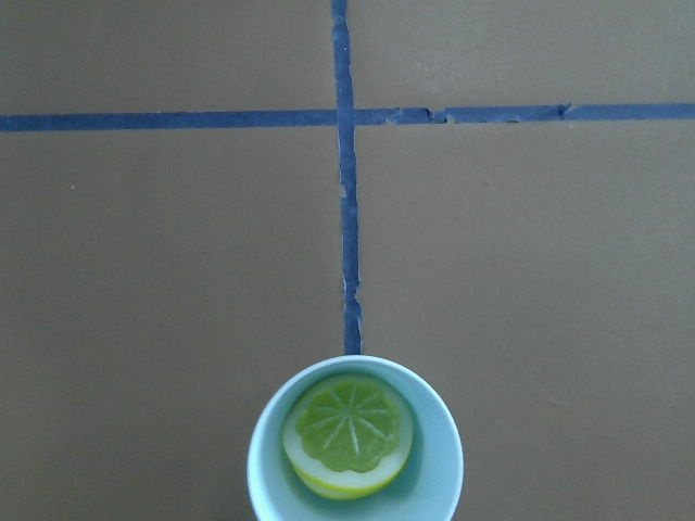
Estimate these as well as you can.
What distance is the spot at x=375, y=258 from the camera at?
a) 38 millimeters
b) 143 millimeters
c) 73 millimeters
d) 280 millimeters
d) 280 millimeters
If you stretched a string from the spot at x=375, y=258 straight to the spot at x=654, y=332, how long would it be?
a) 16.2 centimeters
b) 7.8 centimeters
a) 16.2 centimeters
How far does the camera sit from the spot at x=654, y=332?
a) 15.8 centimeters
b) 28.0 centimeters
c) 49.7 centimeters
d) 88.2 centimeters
b) 28.0 centimeters
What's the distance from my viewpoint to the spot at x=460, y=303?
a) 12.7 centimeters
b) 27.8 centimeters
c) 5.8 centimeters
b) 27.8 centimeters
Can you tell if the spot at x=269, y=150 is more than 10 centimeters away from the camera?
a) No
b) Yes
b) Yes
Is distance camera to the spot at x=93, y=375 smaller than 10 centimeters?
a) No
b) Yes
a) No
